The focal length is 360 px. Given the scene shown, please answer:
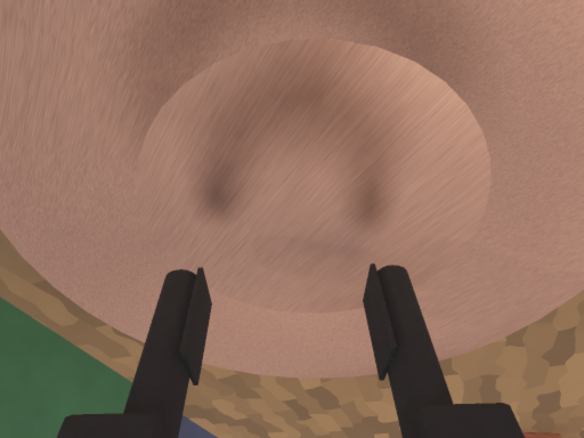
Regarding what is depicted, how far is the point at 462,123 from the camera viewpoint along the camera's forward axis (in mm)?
119

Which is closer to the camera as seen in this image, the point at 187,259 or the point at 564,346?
the point at 187,259

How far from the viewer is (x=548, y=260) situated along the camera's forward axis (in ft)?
0.493

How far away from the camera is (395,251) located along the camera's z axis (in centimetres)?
16.2

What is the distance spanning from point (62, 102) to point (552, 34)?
0.140 m

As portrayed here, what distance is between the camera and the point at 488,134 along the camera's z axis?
0.397 ft

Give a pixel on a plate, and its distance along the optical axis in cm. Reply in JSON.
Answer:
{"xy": [298, 164], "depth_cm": 13.2}

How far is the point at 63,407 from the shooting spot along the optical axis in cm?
54.9

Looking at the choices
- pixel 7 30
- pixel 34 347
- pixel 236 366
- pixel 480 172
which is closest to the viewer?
pixel 7 30

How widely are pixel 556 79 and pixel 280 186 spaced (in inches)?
3.63

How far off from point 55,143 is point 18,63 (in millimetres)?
27

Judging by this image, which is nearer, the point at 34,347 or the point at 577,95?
the point at 577,95

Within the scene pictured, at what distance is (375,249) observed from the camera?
0.161 meters

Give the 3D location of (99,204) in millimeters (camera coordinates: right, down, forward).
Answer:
(-76, -6, 142)

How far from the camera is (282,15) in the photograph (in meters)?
0.097

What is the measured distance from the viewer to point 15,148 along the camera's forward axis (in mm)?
119

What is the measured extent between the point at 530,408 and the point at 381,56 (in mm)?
319

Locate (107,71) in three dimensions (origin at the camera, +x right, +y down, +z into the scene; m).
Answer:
(-0.054, -0.043, 0.105)
